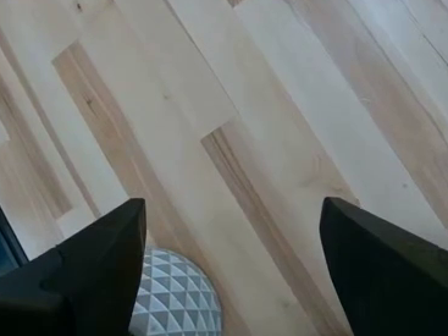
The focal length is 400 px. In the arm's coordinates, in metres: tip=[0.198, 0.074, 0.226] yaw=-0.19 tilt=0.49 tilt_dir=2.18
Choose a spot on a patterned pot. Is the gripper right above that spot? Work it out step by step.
Patterned pot: pixel (176, 315)
Where the gripper would land: (313, 165)
Error right in the image ≈ -0.085 m
Error up in the image ≈ -0.104 m
Image right, in the arm's axes = (cos(yaw), sin(yaw)) = (cos(-0.19), sin(-0.19)) = (0.982, -0.189)
Image up, in the arm's axes = (-sin(yaw), cos(yaw)) = (0.189, 0.982)
Move = error right × image right + error up × image up = -0.085 × (0.982, -0.189) + (-0.104) × (0.189, 0.982) = (-0.103, -0.086) m
Target = tip + move = (0.198, 0.074) + (-0.103, -0.086) = (0.095, -0.012) m
Length of the move = √((-0.103)² + (-0.086)²) = 0.134 m
Lined up (within 0.02 m)? 0.134 ≥ 0.02, so no
